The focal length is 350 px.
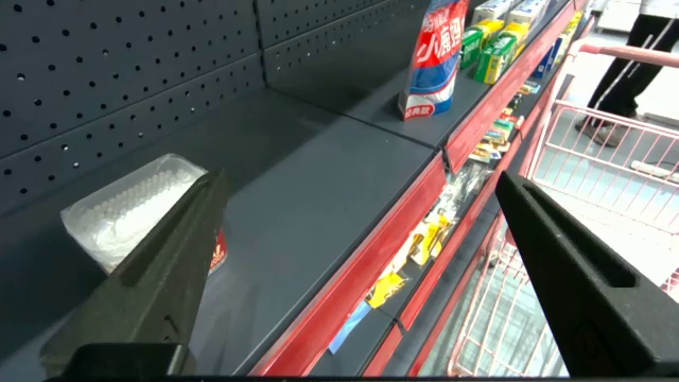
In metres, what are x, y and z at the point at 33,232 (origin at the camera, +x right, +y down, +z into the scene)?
(-0.299, 0.032, 0.341)

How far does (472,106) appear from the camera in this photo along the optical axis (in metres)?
0.50

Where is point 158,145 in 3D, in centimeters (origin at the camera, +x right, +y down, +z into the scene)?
(-23.0, -6.9, 44.5)

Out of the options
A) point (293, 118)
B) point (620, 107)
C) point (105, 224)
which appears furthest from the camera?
point (620, 107)

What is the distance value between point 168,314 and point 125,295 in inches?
0.44

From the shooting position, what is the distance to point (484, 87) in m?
0.54

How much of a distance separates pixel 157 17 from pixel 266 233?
29.0 centimetres

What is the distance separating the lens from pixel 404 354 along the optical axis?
1.07 metres

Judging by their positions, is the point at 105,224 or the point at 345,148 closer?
the point at 105,224

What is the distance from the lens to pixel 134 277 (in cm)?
8.2

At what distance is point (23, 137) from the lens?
1.145ft

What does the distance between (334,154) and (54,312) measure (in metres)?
0.30

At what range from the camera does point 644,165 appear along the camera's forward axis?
182.7 cm

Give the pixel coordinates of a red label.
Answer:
(220, 252)

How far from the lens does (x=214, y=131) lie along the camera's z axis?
462 mm

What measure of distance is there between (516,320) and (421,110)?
1.08 m

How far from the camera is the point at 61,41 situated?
0.34m

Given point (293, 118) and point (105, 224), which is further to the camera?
point (293, 118)
